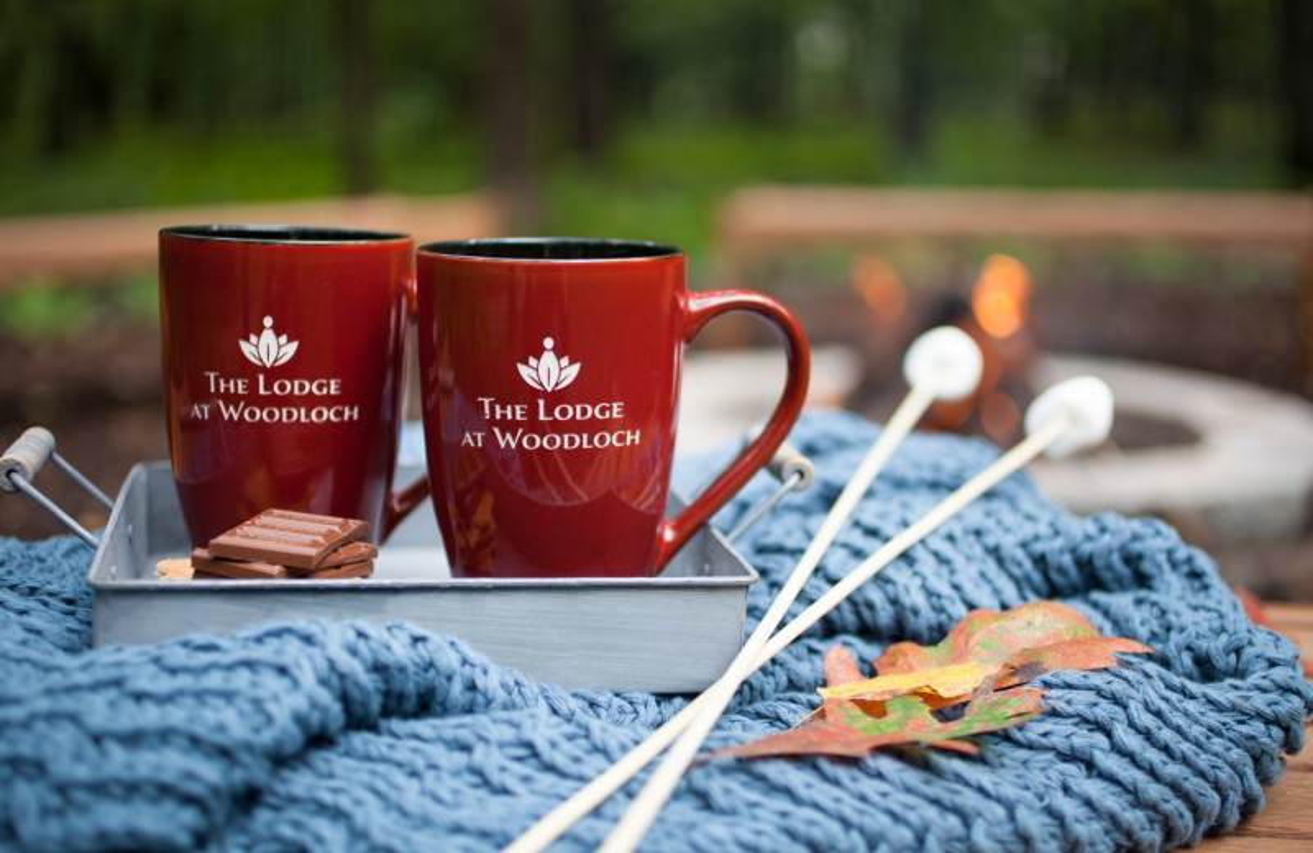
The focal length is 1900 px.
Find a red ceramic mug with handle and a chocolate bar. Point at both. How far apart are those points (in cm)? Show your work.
Red ceramic mug with handle: at (570, 402), depth ≈ 62.4 cm
Chocolate bar: at (288, 538), depth ≈ 61.5 cm
Offset in the image plane ≈ 10.1 cm
Depth offset = 62.4 − 61.5 = 0.9 cm
Straight-line distance = √(offset in the image plane² + depth offset²) = √(10.1² + 0.9²) = 10.1 cm
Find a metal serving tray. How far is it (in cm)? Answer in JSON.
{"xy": [427, 596], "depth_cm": 60.6}
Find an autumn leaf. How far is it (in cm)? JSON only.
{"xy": [946, 684], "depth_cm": 61.1}
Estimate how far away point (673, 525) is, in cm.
67.9
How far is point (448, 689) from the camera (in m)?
0.585
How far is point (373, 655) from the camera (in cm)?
57.0
